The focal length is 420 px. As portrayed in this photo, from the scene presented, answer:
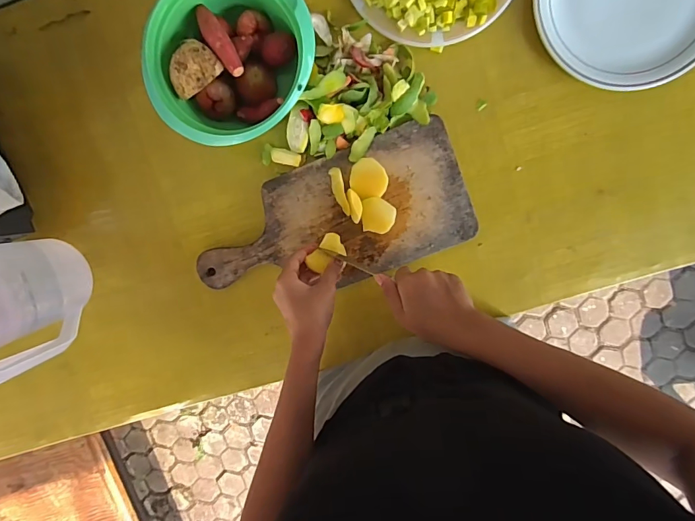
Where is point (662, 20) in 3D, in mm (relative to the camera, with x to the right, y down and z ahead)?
(381, -290, 502)

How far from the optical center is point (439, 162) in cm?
53.0

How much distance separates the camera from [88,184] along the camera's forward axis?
0.586 metres

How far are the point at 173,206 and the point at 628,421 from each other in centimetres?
57.0

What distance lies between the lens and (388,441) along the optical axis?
0.382 meters

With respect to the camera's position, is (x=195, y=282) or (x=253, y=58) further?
(x=195, y=282)

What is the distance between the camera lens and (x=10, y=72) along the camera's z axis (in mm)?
565

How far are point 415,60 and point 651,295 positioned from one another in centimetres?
128.1

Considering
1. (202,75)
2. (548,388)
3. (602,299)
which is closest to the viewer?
(548,388)

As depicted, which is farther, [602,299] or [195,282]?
[602,299]

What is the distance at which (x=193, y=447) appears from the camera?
1.492 meters

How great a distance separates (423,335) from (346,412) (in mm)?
117

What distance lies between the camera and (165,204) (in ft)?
1.894

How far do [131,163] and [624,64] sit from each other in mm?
656

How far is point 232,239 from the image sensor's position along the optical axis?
1.880 ft

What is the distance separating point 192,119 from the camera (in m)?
0.480

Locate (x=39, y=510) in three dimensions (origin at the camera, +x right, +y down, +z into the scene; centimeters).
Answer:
(-70.4, 57.2, 94.7)

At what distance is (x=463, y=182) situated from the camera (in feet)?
1.789

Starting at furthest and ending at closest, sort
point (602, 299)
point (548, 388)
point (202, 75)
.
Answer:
1. point (602, 299)
2. point (202, 75)
3. point (548, 388)

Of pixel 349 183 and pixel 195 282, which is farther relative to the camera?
pixel 195 282

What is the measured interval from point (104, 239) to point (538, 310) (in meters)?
1.271

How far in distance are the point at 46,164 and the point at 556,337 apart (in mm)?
1418

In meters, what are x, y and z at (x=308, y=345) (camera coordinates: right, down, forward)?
(-0.043, 0.093, 0.454)
